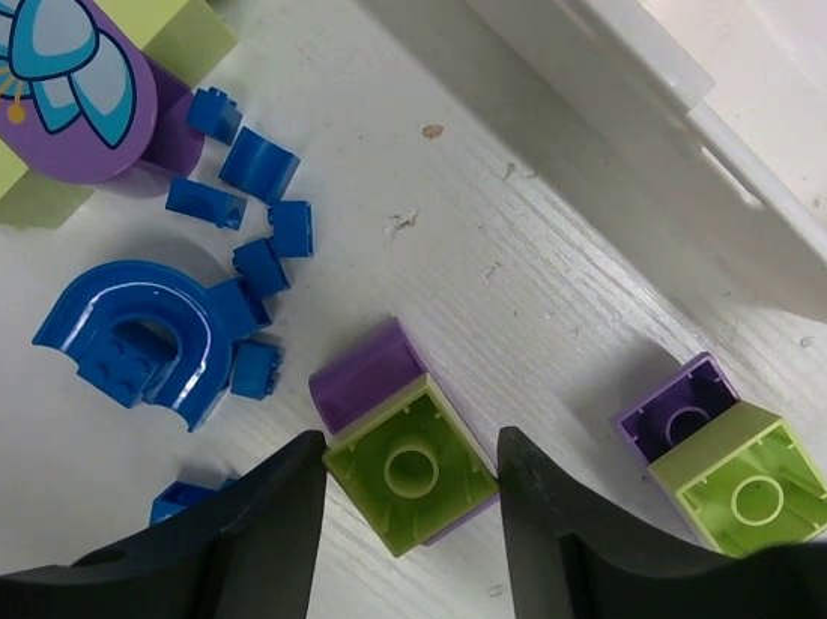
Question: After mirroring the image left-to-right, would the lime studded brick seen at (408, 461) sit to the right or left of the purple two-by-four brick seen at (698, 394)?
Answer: Right.

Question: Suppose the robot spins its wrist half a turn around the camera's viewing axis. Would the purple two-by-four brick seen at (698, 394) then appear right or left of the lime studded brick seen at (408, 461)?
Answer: Left.

